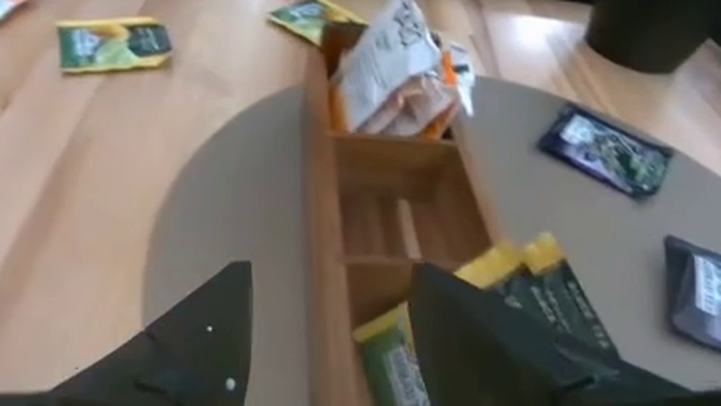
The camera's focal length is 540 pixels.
distance from fingertips to the wooden tray at <397, 213> (cm)? Just the number. 18.1
